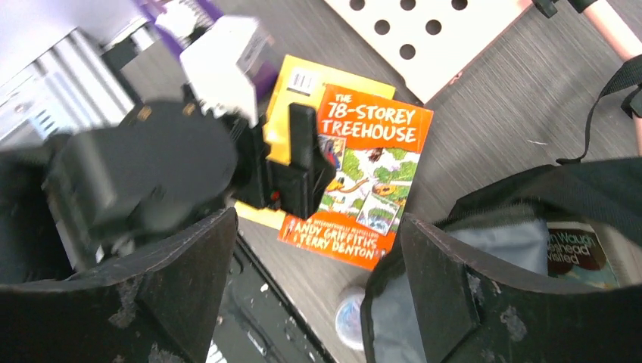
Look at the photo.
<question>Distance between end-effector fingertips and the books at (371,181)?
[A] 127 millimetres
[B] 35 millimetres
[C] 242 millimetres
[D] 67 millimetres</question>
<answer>[C]</answer>
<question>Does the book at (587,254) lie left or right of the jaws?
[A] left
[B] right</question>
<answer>[B]</answer>
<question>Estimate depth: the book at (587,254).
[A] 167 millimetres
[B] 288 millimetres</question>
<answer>[B]</answer>
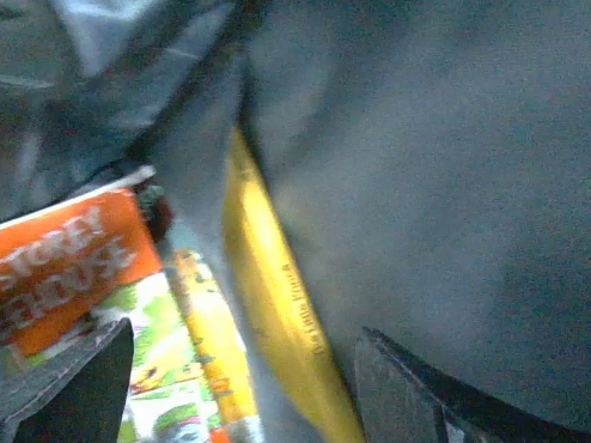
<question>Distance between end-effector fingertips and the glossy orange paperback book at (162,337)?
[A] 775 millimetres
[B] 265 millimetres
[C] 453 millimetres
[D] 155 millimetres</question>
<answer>[D]</answer>
